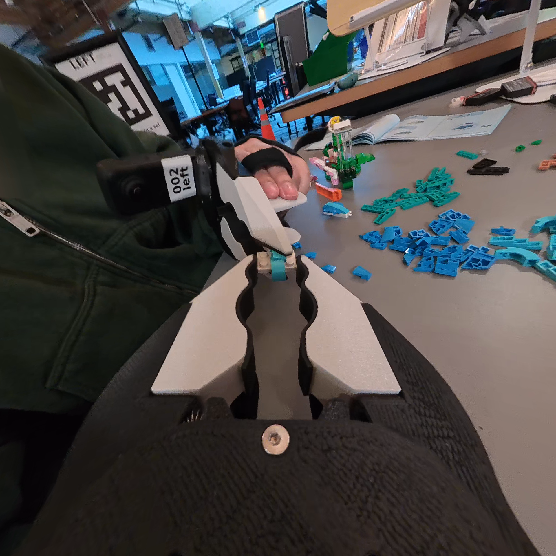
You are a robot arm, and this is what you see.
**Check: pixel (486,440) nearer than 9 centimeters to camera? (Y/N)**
N.

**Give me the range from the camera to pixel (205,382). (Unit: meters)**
0.065 meters.

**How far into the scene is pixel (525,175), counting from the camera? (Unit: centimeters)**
27.0 centimeters.

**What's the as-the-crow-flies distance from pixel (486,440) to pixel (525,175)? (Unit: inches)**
12.1 inches.

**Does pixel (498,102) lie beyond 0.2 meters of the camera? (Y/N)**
Y.

